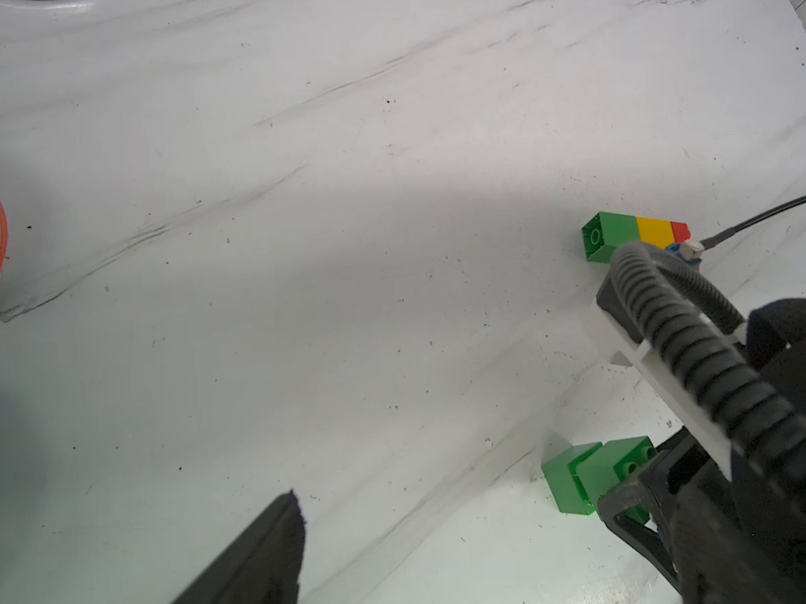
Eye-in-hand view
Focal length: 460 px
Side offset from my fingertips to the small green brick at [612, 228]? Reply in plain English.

From here, 12.3cm right.

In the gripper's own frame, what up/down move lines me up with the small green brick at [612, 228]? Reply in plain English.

It's 7.2cm down.

